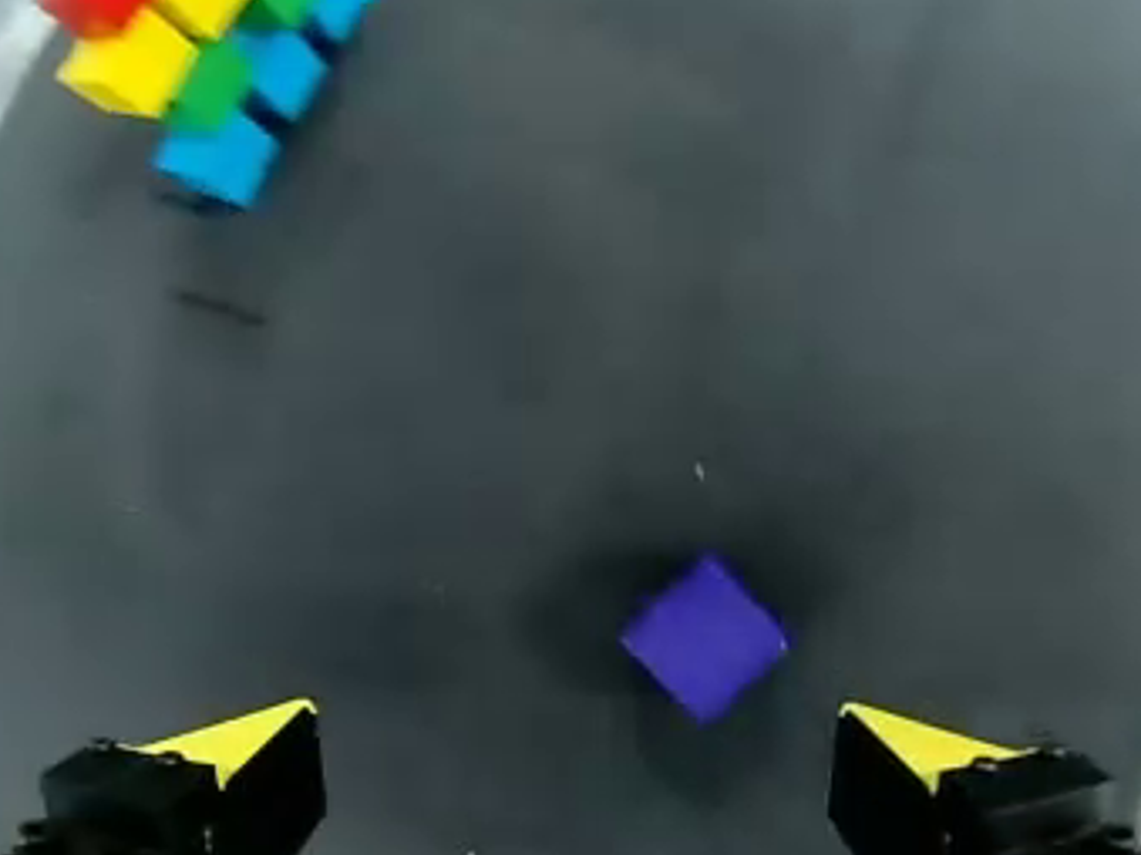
Q: From this photo, how wide is the purple cube in centimeters?
A: 3.1 cm wide.
